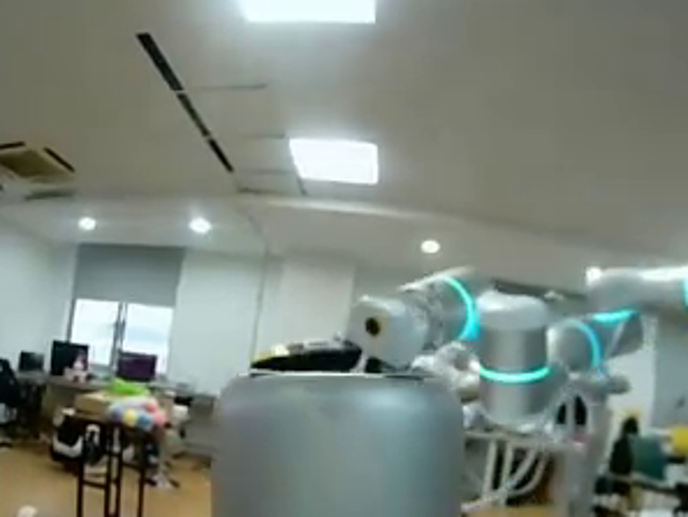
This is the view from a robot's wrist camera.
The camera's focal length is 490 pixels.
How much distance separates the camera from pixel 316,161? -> around 3.53 m
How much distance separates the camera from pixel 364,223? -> around 4.47 m
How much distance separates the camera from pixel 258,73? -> around 2.60 m
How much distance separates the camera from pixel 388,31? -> around 2.19 m
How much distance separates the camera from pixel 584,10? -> around 1.77 m
